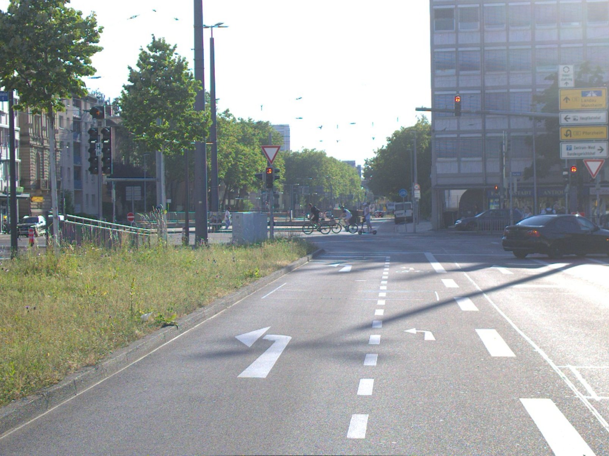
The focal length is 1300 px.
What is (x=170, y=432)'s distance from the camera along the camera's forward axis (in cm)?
899

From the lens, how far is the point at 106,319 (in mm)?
15285

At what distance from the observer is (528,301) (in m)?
21.4

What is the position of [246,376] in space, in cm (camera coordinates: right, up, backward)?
(-53, -134, -1191)

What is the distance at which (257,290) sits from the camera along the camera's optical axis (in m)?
22.3

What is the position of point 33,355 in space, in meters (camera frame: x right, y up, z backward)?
(-2.39, -1.11, -11.46)

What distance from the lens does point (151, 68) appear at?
31.0 meters

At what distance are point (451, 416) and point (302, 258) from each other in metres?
24.6

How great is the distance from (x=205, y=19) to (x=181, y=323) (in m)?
25.3

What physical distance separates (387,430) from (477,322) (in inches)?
343

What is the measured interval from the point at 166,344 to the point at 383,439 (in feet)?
18.4

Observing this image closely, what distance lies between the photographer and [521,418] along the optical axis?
31.4 feet

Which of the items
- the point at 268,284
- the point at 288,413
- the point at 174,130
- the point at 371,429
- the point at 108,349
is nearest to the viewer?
the point at 371,429

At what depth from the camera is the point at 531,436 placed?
8.86 m

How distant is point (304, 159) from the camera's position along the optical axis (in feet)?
167

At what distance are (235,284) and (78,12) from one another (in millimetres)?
5361

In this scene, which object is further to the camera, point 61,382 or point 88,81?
point 88,81

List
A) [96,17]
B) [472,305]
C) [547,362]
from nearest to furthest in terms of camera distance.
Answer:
[547,362], [472,305], [96,17]

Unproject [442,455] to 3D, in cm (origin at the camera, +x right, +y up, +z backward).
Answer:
(86, -142, -819)

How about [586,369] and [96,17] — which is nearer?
[586,369]

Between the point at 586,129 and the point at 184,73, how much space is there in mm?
24429

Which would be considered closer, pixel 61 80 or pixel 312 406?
pixel 312 406

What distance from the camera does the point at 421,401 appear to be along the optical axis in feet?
34.2
